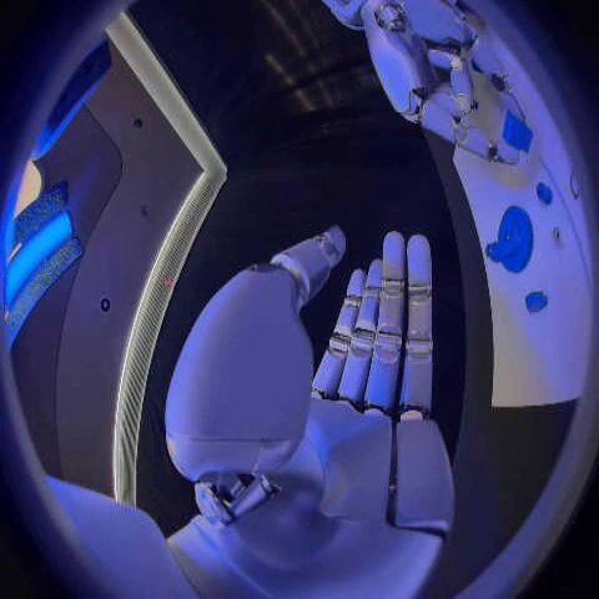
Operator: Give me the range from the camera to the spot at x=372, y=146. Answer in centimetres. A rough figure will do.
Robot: I'd say 84 cm.
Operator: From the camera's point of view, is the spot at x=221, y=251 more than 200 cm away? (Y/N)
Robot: N
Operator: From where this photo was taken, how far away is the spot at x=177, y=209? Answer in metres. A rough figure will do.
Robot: The spot at x=177, y=209 sits about 1.12 m away.
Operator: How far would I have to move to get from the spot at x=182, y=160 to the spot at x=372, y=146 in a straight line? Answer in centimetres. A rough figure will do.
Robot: Just about 157 cm.
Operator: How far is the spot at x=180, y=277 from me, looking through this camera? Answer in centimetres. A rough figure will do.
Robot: Roughly 110 cm.
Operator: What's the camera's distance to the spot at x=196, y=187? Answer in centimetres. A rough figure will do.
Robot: The depth is 121 cm.
